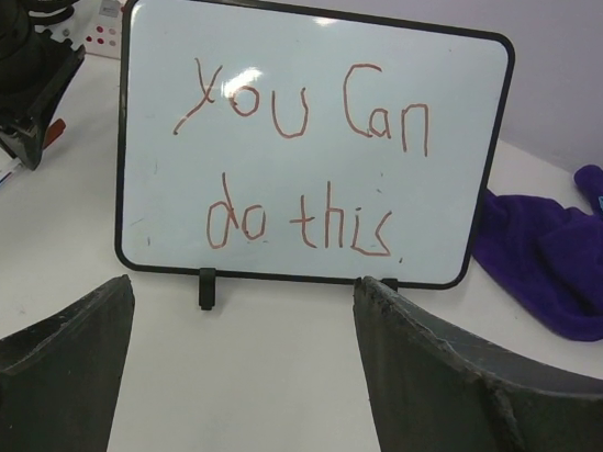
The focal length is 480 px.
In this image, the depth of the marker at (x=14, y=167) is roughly 45.2 centimeters.
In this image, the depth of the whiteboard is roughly 36.2 centimeters.
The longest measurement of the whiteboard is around 29.5 centimeters.
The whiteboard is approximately 20.8 centimeters in width.
